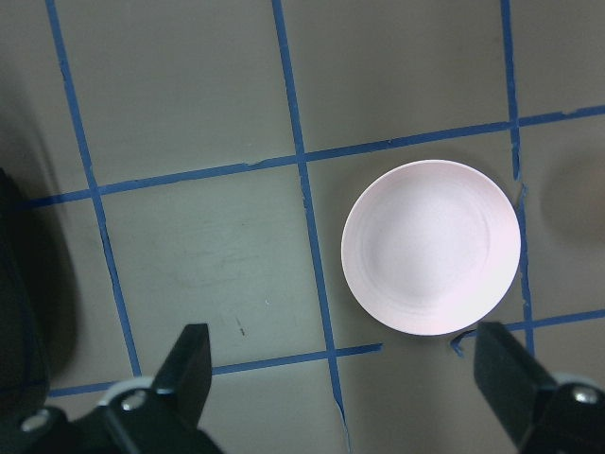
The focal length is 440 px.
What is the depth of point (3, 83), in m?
0.48
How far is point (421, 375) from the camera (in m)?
0.54
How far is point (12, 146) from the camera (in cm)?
49.0
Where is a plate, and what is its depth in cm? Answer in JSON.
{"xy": [431, 247], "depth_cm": 50.5}
